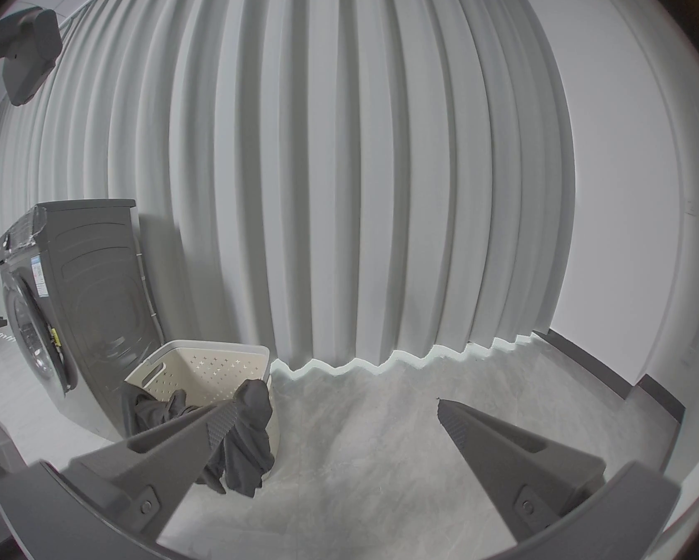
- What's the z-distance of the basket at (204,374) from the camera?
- 23.3 in
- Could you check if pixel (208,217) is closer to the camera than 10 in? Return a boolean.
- False
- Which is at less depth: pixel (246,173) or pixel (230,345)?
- Pixel (230,345)
